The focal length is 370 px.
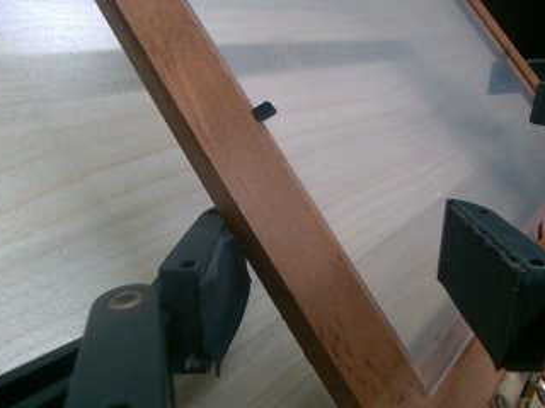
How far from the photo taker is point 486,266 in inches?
2.78

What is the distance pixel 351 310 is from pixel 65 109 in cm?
12.4

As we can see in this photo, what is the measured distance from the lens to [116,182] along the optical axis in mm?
134

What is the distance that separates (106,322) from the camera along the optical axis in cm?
6.5

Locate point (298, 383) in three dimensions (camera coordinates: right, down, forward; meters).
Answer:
(0.009, 0.060, 0.122)

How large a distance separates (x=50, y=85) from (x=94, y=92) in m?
0.014

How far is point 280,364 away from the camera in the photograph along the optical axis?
0.123 meters

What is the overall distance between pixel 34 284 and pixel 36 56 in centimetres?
9.1

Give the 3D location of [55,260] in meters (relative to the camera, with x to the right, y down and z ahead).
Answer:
(-0.063, 0.017, 0.114)

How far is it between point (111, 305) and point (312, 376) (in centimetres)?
8.2

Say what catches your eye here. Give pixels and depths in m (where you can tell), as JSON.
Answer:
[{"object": "small dark clip", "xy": [263, 109]}, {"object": "rail", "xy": [263, 221], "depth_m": 0.085}]

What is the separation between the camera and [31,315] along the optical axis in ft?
0.343

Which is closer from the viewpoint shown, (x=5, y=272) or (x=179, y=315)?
(x=179, y=315)

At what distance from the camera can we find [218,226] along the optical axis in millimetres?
86

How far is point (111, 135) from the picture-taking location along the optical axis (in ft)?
0.471

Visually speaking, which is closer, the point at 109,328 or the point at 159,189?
the point at 109,328

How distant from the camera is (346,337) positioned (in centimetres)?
7.9

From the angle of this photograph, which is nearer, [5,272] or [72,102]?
[5,272]
